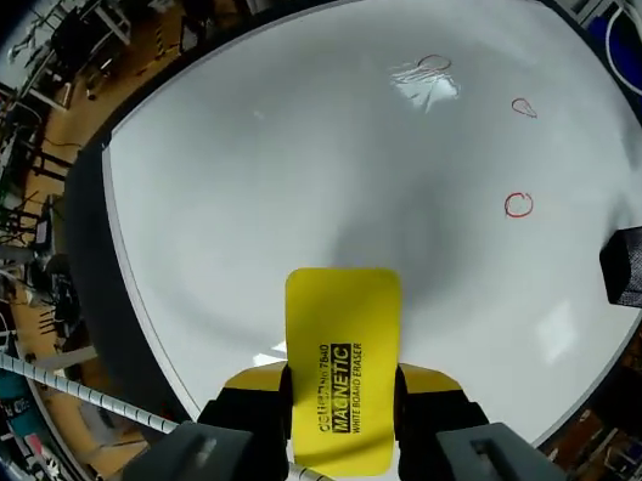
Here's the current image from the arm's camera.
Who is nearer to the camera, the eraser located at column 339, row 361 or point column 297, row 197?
eraser located at column 339, row 361
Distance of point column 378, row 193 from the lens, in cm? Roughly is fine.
19
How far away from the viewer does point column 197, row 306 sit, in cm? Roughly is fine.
19
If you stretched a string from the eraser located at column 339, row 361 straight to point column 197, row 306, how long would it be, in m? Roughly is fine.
0.15
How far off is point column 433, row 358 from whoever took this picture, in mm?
168
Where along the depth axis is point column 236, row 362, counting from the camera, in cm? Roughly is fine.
18
